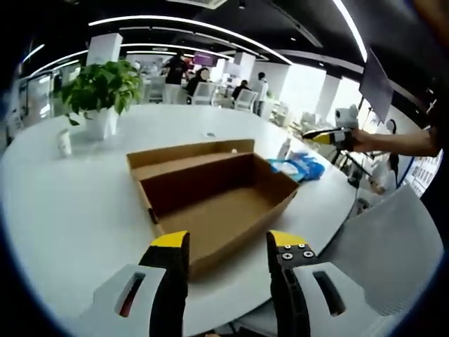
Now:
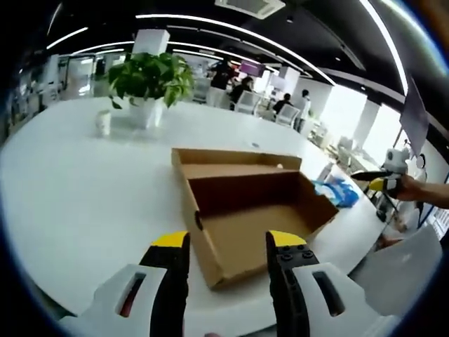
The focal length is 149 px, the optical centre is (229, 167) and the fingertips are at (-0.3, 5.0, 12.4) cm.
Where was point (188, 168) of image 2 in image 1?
[140, 171]
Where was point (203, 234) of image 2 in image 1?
[157, 228]
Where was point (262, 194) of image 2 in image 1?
[219, 181]
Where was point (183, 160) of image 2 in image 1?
[134, 164]
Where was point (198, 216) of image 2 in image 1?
[152, 213]
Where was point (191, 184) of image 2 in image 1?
[143, 185]
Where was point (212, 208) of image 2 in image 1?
[171, 204]
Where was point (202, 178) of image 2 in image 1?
[153, 177]
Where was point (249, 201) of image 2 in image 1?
[207, 191]
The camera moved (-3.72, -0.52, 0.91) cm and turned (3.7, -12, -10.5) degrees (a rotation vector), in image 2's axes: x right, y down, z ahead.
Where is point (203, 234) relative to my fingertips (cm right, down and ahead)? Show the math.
In image 1: (157, 228)
Lens distortion: too large to triangulate
Depth ≈ 15.9 cm
Right of the camera ≈ -3.1 cm
Down from the camera ≈ 7.7 cm
Offset = (right, down, depth) - fingertips = (-3.1, 7.7, 15.9) - (-0.3, 5.0, 12.4) = (-2.8, 2.7, 3.5) cm
Between the fingers? no
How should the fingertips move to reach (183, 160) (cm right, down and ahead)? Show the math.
In image 1: (134, 164)
Lens distortion: too large to triangulate
Depth ≈ 35.9 cm
Right of the camera ≈ -11.5 cm
Down from the camera ≈ -1.8 cm
Offset = (right, down, depth) - fingertips = (-11.5, -1.8, 35.9) - (-0.3, 5.0, 12.4) = (-11.2, -6.8, 23.5) cm
Between the fingers? no
